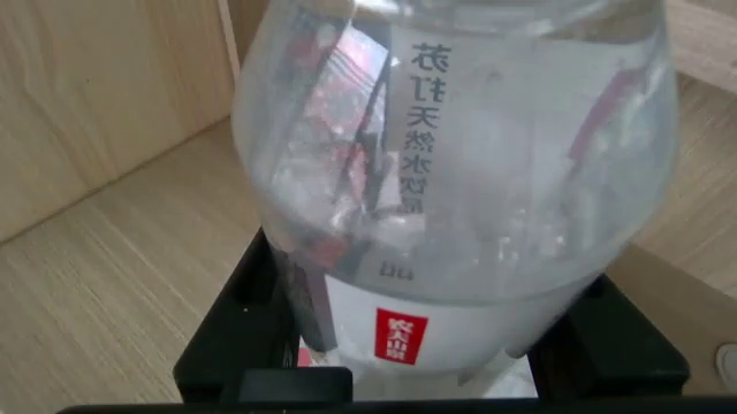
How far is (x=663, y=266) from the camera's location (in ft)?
1.042

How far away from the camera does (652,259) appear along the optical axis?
12.63 inches

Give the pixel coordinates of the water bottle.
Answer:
(462,173)

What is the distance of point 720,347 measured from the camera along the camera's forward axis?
0.278m

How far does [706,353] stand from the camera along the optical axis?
0.904ft

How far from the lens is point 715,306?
11.79 inches

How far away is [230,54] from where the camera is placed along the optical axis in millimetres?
401

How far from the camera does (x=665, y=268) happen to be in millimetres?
316
